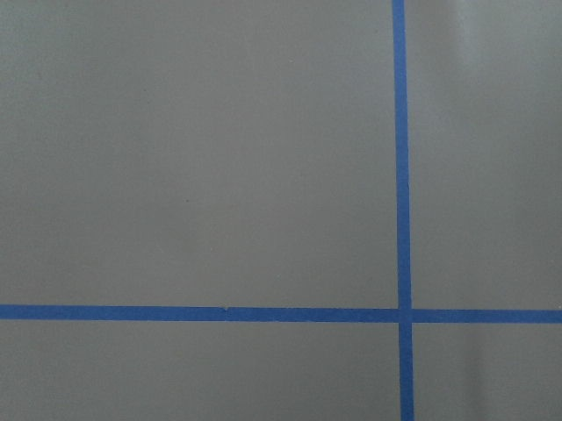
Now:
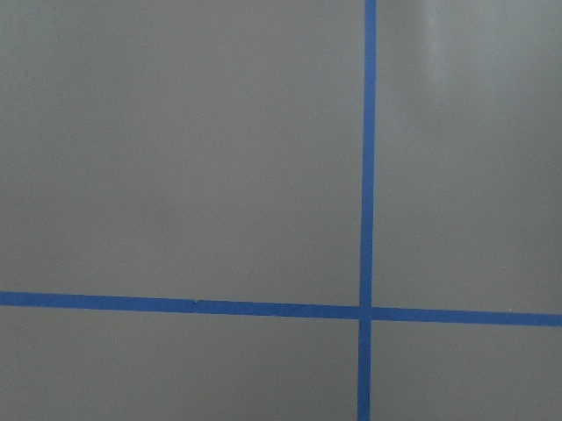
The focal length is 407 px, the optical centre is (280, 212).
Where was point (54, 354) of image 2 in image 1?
[81, 369]
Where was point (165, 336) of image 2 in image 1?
[195, 346]
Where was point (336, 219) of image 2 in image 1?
[370, 217]
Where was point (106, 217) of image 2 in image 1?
[129, 223]
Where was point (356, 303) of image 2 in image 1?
[395, 306]
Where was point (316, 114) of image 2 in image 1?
[344, 105]
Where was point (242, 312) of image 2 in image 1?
[275, 319]
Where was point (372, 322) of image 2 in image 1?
[413, 325]
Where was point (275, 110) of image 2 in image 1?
[300, 104]
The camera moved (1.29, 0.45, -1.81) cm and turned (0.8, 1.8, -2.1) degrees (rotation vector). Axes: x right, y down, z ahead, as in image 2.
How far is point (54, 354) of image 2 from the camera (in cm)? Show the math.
Match in image 1: (81, 369)
Lens distortion: small
With the camera's turn undone = (81, 369) rotated by (-0.8, -1.8, 2.1) degrees = (58, 370)
Shift in y = 370 - 354 = 16 px
Pixels from centre = 370 - 212 = 158 px
Depth = (focal length * move down - pixels from centre * move ahead) / shift = (407 * 0.45 - 158 * (-1.81)) / 16 = (183.15 - (-285.98)) / 16 = 469.13 / 16 = 29.3 cm
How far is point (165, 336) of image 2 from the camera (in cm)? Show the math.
Match in image 1: (195, 346)
Lens distortion: small
With the camera's turn undone = (195, 346) rotated by (-0.8, -1.8, 2.1) degrees = (176, 350)
Shift in y = 350 - 336 = 14 px
Pixels from centre = 350 - 212 = 138 px
Depth = (focal length * move down - pixels from centre * move ahead) / shift = (407 * 0.45 - 138 * (-1.81)) / 14 = (183.15 - (-249.78)) / 14 = 432.93 / 14 = 30.9 cm
